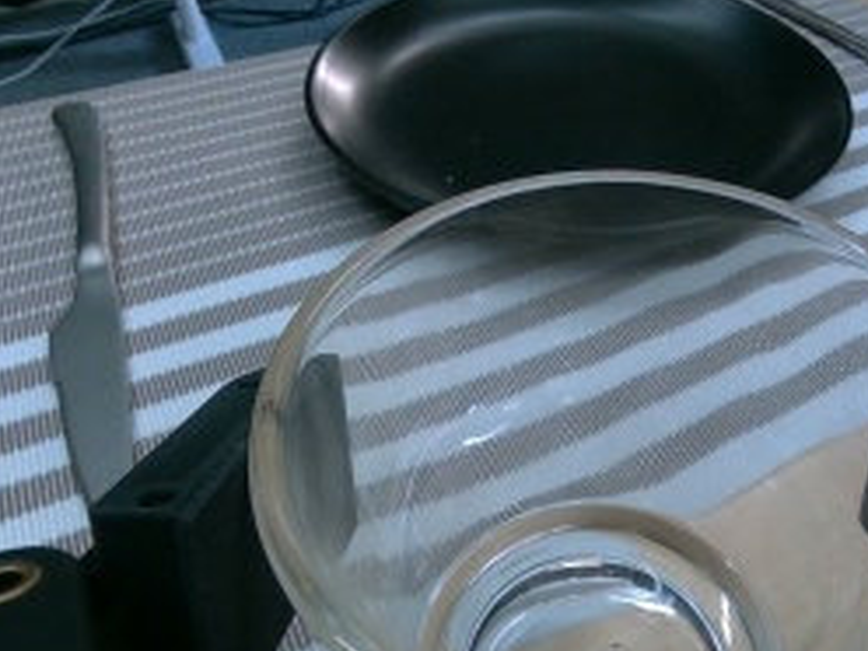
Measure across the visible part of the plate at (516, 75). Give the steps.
Physical size ≈ 21.1 cm
Opposite edges: (306, 93), (841, 78)
Size in pixels = sqrt((841 - 306)^2 + (93 - 78)^2) = 535 px
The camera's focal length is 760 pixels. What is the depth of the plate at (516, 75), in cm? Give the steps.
Distance from the camera = focal length * physical size / size in pixels = 760 * 21.1 / 535 = 30.0 cm
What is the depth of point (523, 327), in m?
0.12
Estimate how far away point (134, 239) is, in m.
0.27
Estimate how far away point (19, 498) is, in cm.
19.8
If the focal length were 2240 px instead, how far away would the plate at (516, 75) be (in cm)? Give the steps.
Distance from the camera = focal length * physical size / size in pixels = 2240 * 21.1 / 535 = 88.3 cm
